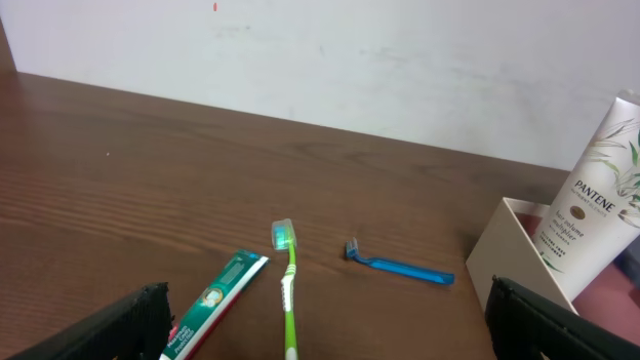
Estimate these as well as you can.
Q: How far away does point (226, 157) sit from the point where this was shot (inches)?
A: The depth is 18.3 in.
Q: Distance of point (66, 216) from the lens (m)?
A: Approximately 0.322 m.
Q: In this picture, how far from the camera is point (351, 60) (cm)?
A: That's 54.9 cm.
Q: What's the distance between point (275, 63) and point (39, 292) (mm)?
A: roughly 438 mm
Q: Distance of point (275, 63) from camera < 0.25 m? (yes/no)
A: No
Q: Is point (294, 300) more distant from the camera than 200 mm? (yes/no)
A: Yes
